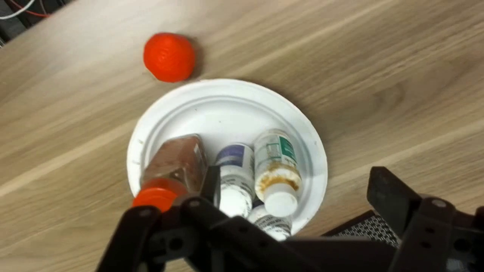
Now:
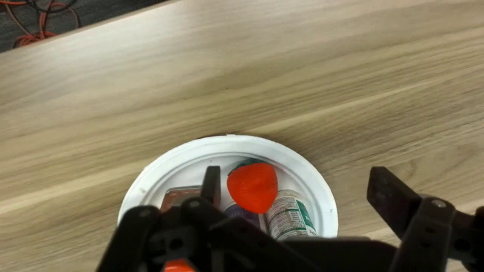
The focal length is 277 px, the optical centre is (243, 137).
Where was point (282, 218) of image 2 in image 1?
[263, 150]
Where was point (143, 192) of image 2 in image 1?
[141, 143]
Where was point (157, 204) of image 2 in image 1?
[157, 153]
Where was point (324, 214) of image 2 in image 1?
[309, 147]
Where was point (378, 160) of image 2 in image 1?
[360, 88]
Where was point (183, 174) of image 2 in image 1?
[174, 124]
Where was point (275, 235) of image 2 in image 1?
[254, 165]
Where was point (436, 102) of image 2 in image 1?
[414, 16]
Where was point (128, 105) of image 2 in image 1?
[116, 68]
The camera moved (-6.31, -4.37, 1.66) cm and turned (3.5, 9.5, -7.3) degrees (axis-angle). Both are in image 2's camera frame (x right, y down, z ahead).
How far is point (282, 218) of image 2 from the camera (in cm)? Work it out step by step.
Match in image 1: (263, 150)
Lens distortion: small
Corrected for the turn = (263, 150) rotated by (-3.5, -9.5, 7.3) degrees = (214, 167)
Shift in x = 214 - 282 = -68 px
Pixels from centre = 214 - 243 = -29 px
Depth = (focal length * move right - pixels from centre * move ahead) / shift = (277 * (-6.31) - (-29) * 1.66) / (-68) = (-1747.87 - (-48.14)) / (-68) = -1699.73 / (-68) = 25.0 cm
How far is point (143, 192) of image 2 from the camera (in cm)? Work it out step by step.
Match in image 1: (141, 143)
Lens distortion: small
Corrected for the turn = (141, 143) rotated by (-3.5, -9.5, 7.3) degrees = (84, 144)
Shift in x = 84 - 143 = -59 px
Pixels from centre = 84 - 243 = -159 px
Depth = (focal length * move right - pixels from centre * move ahead) / shift = (277 * (-6.31) - (-159) * 1.66) / (-59) = (-1747.87 - (-263.94)) / (-59) = -1483.93 / (-59) = 25.2 cm
